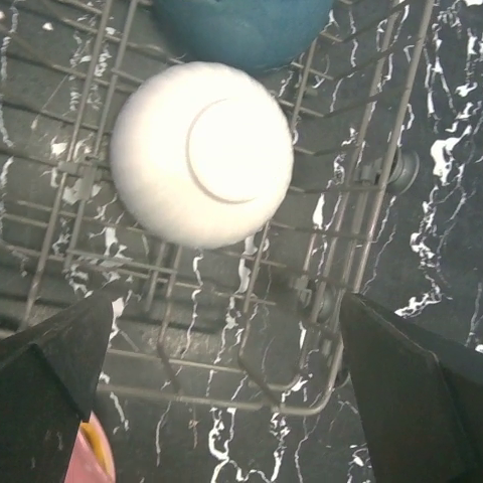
> How wide should I open the fingers to get around the white bowl @ <202, 140>? Report lengths in inches. Round it. Write numbers in words.
four inches
> Tell me the distance from the viewpoint to the dark-blue bowl @ <250, 34>. Report lengths in inches. Round it. Write numbers in words.
ten inches
> Distance from the dark-blue bowl @ <250, 34> to the white bowl @ <202, 140>? Report lengths in inches. Round it. Write numbers in words.
three inches
